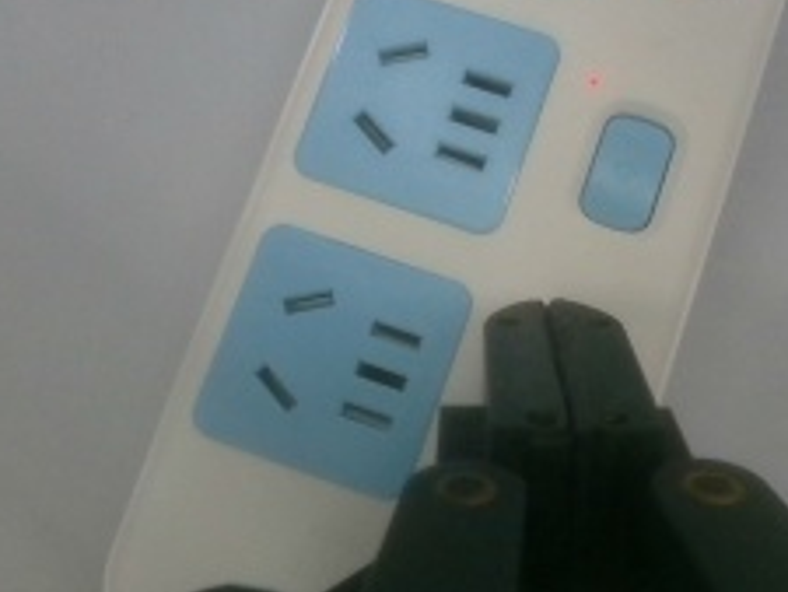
the blue switch at (635, 145) - width ... 1 cm
